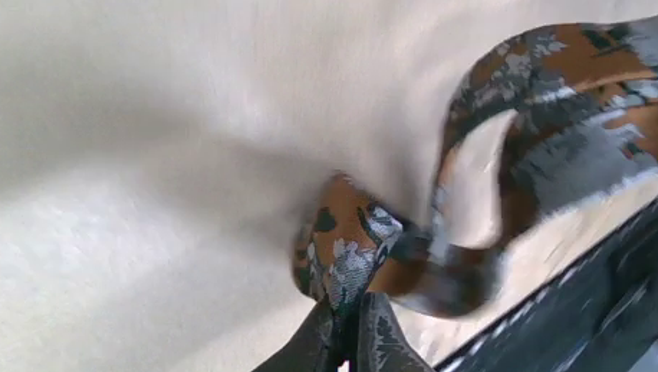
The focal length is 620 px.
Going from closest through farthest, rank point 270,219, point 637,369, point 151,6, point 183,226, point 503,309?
point 151,6 < point 183,226 < point 270,219 < point 503,309 < point 637,369

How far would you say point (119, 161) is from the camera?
218 millimetres

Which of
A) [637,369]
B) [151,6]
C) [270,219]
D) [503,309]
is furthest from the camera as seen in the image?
[637,369]

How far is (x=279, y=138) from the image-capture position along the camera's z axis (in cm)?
25.1

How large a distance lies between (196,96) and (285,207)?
59 millimetres

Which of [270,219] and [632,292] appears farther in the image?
[632,292]

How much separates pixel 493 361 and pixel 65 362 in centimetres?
24.1

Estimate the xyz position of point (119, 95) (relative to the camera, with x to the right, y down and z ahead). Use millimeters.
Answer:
(-69, -30, 214)

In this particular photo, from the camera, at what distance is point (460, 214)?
0.313m

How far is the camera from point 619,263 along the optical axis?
1.360ft

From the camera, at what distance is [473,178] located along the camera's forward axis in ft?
1.035

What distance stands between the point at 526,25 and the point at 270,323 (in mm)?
203

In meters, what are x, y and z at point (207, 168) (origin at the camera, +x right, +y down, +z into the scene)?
(-0.045, -0.006, 0.237)

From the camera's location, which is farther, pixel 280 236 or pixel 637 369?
pixel 637 369

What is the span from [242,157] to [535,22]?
7.26 inches

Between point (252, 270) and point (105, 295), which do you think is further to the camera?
point (252, 270)

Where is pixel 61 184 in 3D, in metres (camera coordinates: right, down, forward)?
(-0.086, 0.000, 0.209)

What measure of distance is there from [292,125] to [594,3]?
215 millimetres

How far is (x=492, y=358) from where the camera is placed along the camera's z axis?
36.0 centimetres

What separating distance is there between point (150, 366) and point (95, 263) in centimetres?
4.8

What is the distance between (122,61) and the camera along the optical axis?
21.2cm

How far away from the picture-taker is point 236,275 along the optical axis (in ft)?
0.831

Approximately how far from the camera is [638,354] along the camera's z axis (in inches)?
18.42
